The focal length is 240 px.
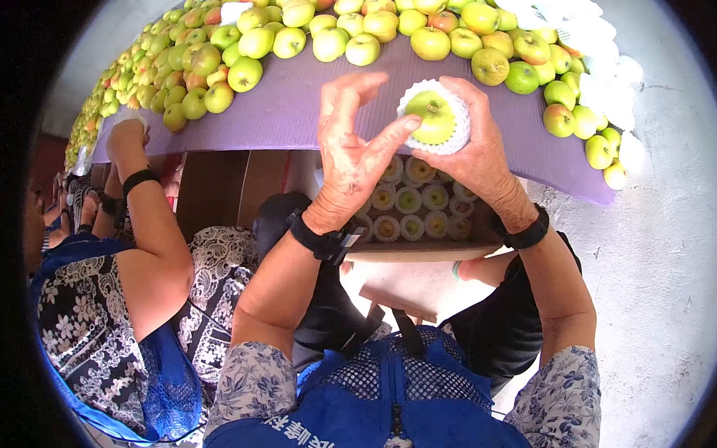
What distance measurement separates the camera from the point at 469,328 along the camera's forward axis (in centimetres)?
36.0

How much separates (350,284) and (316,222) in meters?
0.526

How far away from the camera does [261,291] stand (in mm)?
259

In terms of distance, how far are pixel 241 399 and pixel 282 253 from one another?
167 mm

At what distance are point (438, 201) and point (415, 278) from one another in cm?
26.4

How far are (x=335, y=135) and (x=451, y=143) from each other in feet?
0.355

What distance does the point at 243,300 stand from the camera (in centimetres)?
27.2

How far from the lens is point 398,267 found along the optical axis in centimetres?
75.7

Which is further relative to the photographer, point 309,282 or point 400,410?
point 309,282

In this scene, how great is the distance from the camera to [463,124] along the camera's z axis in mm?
183

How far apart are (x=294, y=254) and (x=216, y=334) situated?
0.767ft

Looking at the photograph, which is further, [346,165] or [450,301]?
[450,301]

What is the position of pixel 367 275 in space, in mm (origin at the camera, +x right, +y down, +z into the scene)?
(27, 165, 748)

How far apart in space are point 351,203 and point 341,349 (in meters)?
0.264

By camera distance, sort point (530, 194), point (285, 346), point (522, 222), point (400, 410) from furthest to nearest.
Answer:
point (530, 194)
point (285, 346)
point (522, 222)
point (400, 410)

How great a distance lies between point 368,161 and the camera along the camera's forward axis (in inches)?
7.96

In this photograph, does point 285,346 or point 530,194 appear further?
point 530,194

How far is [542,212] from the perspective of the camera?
219 millimetres

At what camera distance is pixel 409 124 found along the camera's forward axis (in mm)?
183

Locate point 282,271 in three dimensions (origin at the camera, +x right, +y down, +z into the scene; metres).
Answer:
(-0.088, 0.053, 0.256)

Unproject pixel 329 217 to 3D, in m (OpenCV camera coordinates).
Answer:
(-0.030, -0.007, 0.238)

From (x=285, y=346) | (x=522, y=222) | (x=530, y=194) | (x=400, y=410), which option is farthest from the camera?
(x=530, y=194)

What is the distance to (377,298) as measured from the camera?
2.400 ft
